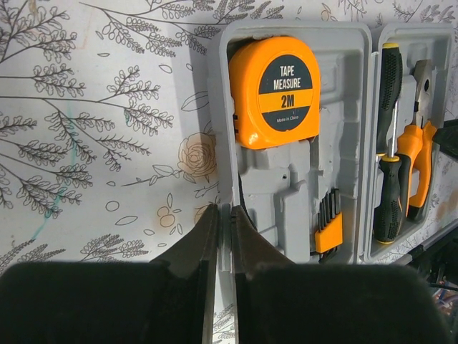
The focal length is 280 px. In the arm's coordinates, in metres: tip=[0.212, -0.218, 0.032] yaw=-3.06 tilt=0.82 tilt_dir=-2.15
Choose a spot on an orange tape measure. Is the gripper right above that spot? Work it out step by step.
Orange tape measure: at (275, 89)
Spot straight below the gripper: (201, 197)
Error right in the picture ≈ 0.029 m
Error up in the picture ≈ 0.063 m
Picture right, in the arm's axes = (cos(yaw), sin(yaw)) = (cos(-3.06), sin(-3.06)) = (-0.997, -0.082)
Picture up, in the arm's axes = (-sin(yaw), cos(yaw)) = (0.082, -0.997)
Move = error right × picture right + error up × picture up = 0.029 × (-0.997, -0.082) + 0.063 × (0.082, -0.997) = (-0.024, -0.065) m
New position = tip + move = (0.212, -0.218) + (-0.024, -0.065) = (0.188, -0.283) m
Length of the move = √((-0.024)² + (-0.065)²) = 0.069 m
Lined up (within 0.02 m)? 0.069 ≥ 0.02, so no
